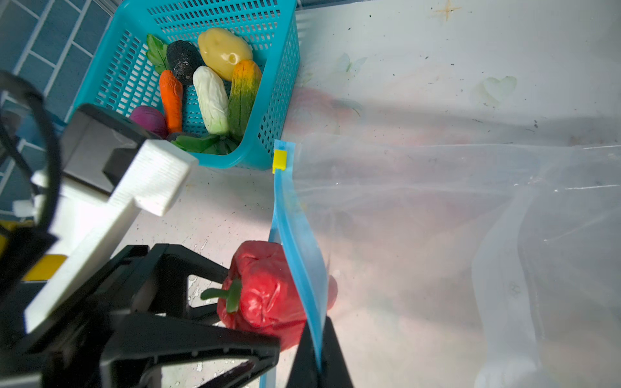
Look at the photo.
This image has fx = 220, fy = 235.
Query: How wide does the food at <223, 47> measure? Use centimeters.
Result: ~6.9 cm
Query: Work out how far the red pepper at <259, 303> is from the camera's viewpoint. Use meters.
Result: ~0.122 m
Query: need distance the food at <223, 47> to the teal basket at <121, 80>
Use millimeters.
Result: ~207 mm
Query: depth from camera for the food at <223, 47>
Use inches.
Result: ~13.5 in
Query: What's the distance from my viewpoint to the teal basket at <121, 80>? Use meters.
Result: ~0.388 m
